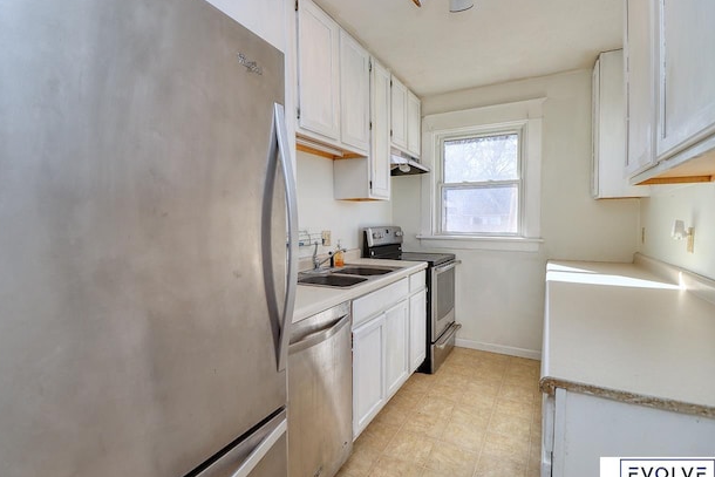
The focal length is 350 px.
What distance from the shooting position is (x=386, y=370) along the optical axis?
2.13m

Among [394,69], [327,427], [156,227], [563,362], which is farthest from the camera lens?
[394,69]

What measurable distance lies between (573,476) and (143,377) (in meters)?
0.95

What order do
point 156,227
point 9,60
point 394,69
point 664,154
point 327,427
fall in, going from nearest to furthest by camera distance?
point 9,60 < point 156,227 < point 664,154 < point 327,427 < point 394,69

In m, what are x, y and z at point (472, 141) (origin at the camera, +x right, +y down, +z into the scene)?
(1.12, -0.94, 3.36)

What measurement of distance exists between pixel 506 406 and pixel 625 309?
1.32 m

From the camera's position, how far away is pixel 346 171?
8.65 feet

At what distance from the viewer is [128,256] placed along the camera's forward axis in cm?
65

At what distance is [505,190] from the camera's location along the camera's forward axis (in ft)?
10.6

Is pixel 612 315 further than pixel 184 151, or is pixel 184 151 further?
pixel 612 315

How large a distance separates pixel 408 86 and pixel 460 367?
2.55m

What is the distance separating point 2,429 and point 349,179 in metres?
2.29

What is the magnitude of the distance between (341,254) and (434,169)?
1.49 meters

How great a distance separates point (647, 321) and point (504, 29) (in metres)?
1.97

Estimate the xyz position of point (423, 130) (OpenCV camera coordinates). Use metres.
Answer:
(0.66, -1.08, 3.47)

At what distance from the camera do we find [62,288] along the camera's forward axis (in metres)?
0.56

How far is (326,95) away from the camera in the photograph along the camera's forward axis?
2026 mm

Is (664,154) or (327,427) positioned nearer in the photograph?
(664,154)

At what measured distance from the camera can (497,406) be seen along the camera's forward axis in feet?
7.67

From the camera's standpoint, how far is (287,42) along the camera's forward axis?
168 cm

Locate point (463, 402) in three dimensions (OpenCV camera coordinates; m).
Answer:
(0.74, 1.14, 2.39)

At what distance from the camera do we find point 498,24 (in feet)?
7.21

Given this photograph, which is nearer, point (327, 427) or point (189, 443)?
point (189, 443)
